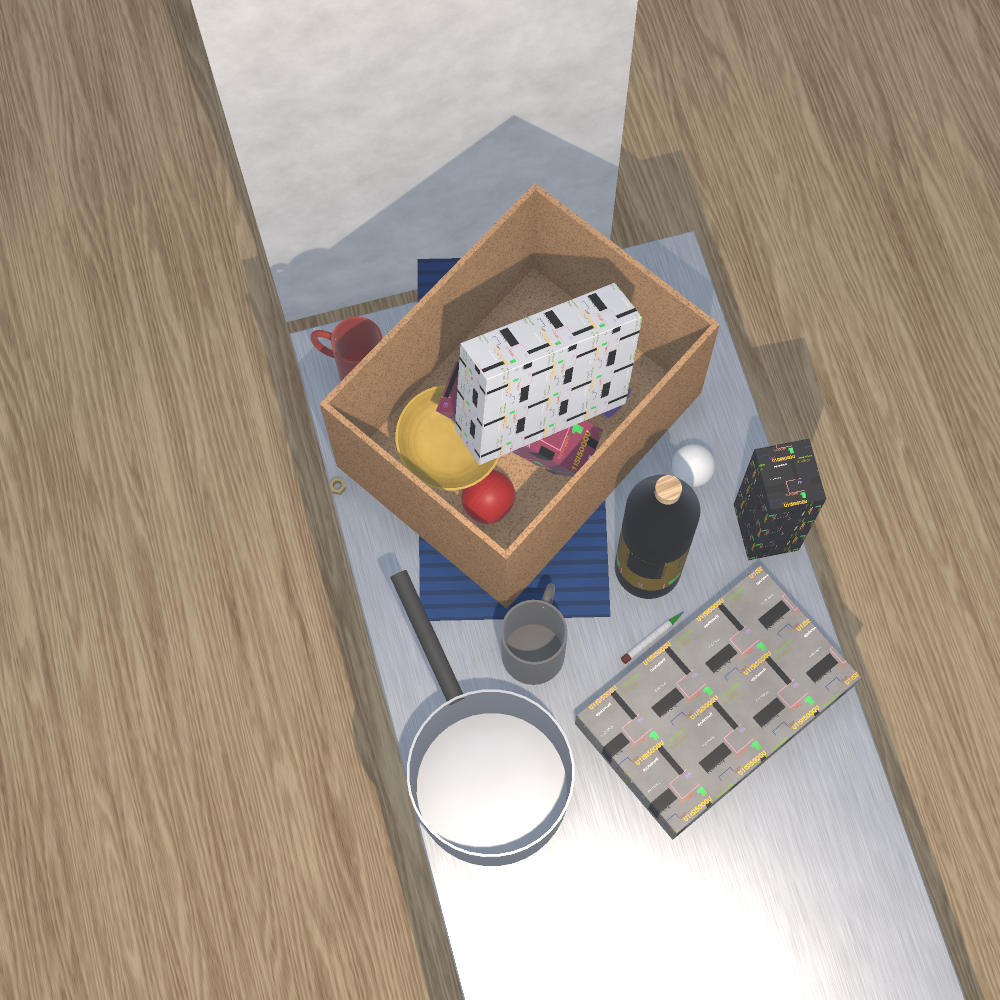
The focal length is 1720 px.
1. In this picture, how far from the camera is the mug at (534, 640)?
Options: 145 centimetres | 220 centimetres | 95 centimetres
220 centimetres
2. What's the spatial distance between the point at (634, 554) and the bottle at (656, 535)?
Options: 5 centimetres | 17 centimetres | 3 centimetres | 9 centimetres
9 centimetres
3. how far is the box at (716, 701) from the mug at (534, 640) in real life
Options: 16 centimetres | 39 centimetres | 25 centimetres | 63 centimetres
25 centimetres
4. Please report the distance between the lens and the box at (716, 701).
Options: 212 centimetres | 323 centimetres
212 centimetres
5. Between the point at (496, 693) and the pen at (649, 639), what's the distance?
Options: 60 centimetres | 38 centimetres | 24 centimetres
24 centimetres
